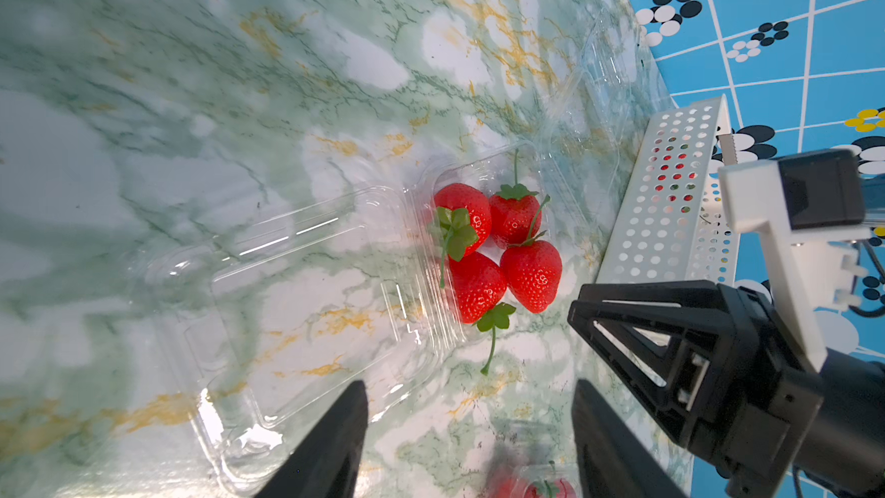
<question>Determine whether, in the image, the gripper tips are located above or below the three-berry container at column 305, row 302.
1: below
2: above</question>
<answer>1</answer>
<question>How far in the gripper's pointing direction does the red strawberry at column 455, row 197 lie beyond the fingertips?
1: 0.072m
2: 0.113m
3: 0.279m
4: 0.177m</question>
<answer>2</answer>
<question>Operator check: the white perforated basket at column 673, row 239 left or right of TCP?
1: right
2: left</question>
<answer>1</answer>
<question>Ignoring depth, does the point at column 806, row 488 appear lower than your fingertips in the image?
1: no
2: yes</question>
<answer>2</answer>
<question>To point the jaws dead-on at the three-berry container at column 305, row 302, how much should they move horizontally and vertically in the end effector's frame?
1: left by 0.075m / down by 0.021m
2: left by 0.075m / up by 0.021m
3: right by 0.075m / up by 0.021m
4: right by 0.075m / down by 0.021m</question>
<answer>1</answer>
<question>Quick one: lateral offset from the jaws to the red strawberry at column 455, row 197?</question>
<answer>left by 0.004m</answer>
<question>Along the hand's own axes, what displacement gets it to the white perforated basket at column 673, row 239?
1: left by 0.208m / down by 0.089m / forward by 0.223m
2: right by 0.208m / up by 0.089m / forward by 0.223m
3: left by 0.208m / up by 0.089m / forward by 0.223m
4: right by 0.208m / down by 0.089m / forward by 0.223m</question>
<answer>4</answer>
